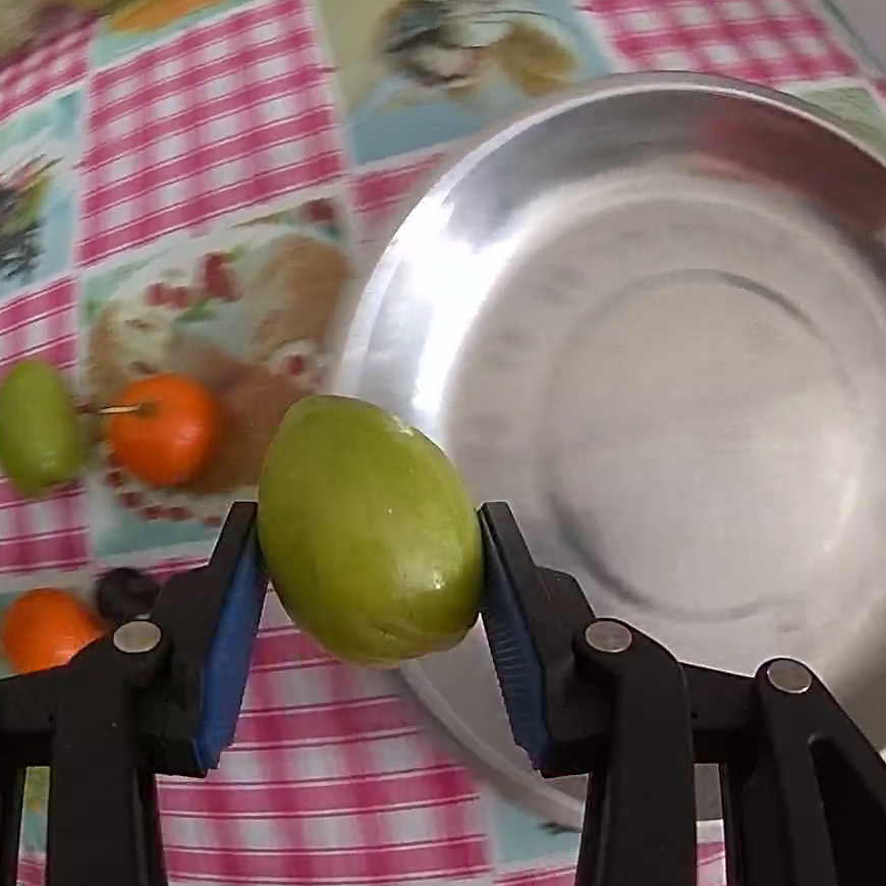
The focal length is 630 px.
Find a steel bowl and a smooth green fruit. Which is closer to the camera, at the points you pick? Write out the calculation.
Steel bowl: at (674, 324), depth ≈ 18.6 cm
Smooth green fruit: at (369, 531), depth ≈ 9.8 cm
Compare the depths: 9.8 < 18.6
Closer: smooth green fruit
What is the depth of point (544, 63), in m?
0.228
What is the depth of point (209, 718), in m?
0.068
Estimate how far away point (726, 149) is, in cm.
18.4
